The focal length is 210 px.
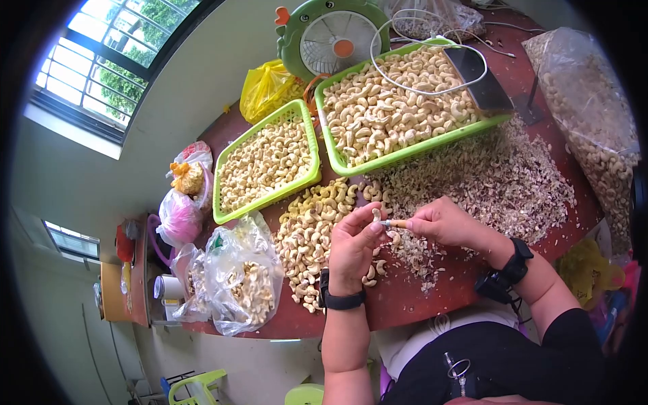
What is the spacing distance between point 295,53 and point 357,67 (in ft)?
0.458

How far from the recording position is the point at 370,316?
333 mm

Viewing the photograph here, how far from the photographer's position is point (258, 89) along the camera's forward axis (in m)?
0.525

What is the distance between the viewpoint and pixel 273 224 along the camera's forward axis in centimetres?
49.7

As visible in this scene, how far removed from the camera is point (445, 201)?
0.245 m

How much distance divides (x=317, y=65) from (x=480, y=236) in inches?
21.58

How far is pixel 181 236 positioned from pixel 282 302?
0.404 m

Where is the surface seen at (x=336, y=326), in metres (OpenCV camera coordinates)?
(0.019, 0.195, 0.287)

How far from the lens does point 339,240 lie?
29.2 cm

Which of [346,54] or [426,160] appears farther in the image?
[346,54]

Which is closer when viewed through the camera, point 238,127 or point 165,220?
point 165,220

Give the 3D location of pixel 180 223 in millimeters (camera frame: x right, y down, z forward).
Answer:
(-441, 57, 529)

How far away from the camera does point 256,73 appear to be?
524 mm

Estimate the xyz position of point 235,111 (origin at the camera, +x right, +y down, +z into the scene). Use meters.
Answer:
(-0.394, -0.407, 0.804)

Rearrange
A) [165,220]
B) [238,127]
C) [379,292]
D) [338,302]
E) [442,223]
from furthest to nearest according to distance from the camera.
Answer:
[238,127], [165,220], [379,292], [338,302], [442,223]

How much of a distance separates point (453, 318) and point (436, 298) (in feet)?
0.259

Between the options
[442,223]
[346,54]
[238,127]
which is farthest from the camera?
[238,127]

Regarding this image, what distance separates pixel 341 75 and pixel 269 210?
369 mm

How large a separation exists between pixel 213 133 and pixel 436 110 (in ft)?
2.977

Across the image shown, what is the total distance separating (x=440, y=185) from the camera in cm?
32.4

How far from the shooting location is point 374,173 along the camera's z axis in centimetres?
39.7

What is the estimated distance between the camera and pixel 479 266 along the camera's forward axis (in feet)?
0.864

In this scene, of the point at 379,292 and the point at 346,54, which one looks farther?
the point at 346,54
